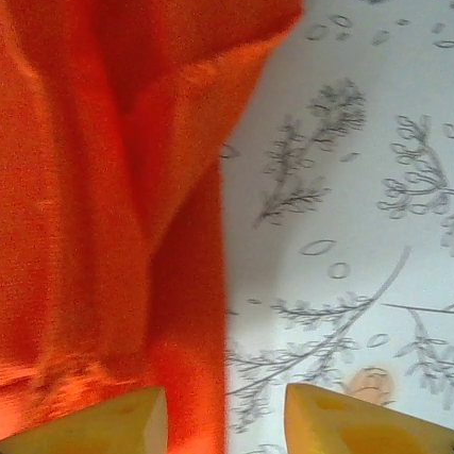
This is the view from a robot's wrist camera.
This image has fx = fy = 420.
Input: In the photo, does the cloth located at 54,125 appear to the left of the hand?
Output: Yes.
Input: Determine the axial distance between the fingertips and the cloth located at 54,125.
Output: ~3.9 cm.
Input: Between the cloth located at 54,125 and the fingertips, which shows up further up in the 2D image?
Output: The cloth located at 54,125.
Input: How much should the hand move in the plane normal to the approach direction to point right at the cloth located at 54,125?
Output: Left 4.3 cm and up 5.6 cm.
